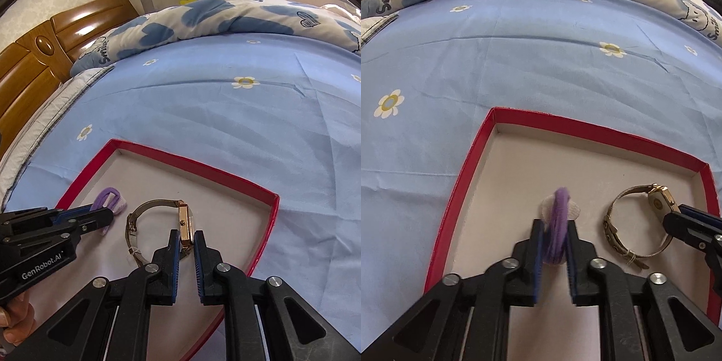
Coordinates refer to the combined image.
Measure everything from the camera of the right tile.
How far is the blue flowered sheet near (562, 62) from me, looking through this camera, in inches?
Approximately 8.2 in.
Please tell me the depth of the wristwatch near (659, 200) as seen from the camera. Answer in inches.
Approximately 5.3 in.
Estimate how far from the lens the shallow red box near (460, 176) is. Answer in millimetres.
Approximately 118 mm.
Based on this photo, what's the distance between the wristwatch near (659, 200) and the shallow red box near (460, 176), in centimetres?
Approximately 14.7 cm.
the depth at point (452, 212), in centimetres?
Approximately 11.2 cm.
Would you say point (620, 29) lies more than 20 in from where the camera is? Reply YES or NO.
NO.
